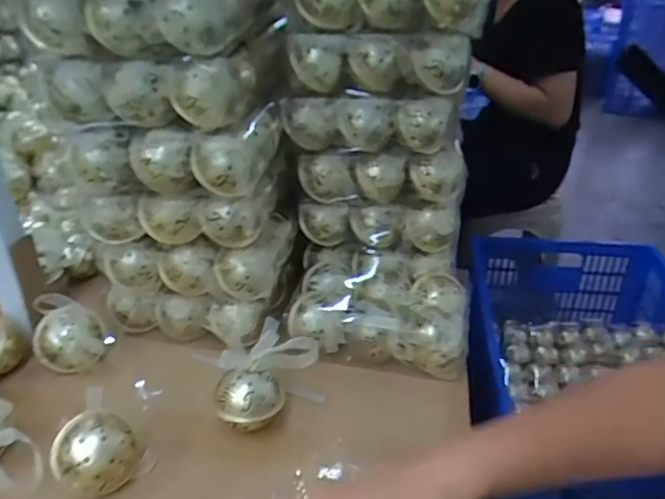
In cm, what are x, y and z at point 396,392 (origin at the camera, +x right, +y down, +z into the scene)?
(6.2, 13.9, 54.3)

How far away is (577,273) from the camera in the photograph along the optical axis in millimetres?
1507

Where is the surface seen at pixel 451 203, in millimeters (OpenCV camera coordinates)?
(121, -46, 569)

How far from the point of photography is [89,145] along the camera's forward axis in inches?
18.24

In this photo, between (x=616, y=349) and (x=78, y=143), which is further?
(x=616, y=349)

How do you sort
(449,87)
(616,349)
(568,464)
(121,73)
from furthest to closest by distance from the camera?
(616,349) > (449,87) > (121,73) > (568,464)

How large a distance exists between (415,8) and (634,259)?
1.201m

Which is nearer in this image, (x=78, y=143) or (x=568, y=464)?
(x=568, y=464)

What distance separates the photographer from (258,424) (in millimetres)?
456

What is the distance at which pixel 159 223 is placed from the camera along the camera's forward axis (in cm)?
49.8

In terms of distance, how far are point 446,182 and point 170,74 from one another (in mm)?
275

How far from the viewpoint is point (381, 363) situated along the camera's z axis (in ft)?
1.743

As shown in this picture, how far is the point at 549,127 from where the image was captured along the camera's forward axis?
121.6 cm

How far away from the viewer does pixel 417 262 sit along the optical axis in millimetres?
608

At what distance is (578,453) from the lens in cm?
35.5

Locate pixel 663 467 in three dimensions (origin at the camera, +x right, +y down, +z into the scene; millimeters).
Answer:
(213, 140, 361)

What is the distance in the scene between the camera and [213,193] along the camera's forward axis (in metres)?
0.465

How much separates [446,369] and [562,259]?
1125 mm

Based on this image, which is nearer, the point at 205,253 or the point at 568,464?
the point at 568,464

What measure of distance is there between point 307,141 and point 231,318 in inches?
7.30

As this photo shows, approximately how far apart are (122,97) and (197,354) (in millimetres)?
257

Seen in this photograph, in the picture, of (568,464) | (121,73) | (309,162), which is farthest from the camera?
(309,162)

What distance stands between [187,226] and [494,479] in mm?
320
